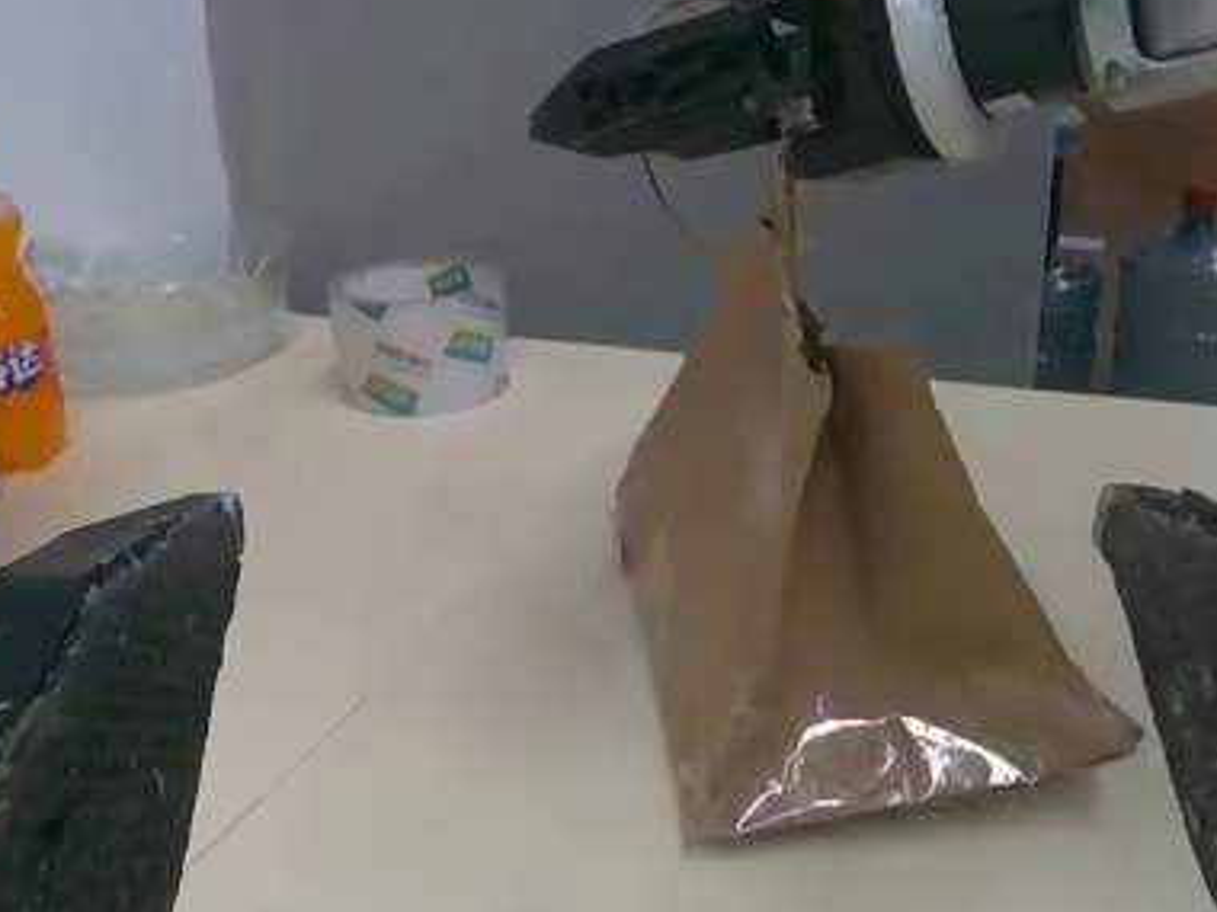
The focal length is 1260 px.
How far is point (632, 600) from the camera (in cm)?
44.4
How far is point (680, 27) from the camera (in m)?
0.289
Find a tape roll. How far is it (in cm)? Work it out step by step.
Position in the image: (417, 321)
Edges: (339, 344), (505, 332)
Span in pixels = sqrt((505 - 339)^2 + (344 - 332)^2) = 166 px
True span ≈ 8.3 cm
Depth = focal length * true span / span in pixels = 1260 * 8.3 / 166 = 63.0 cm
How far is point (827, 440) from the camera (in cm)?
33.9
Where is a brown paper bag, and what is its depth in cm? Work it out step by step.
Position in the image: (856, 657)
Edges: (803, 304), (917, 803)
Span in pixels = sqrt((917 - 803)^2 + (803 - 304)^2) = 512 px
True span ≈ 13.3 cm
Depth = focal length * true span / span in pixels = 1260 * 13.3 / 512 = 32.7 cm
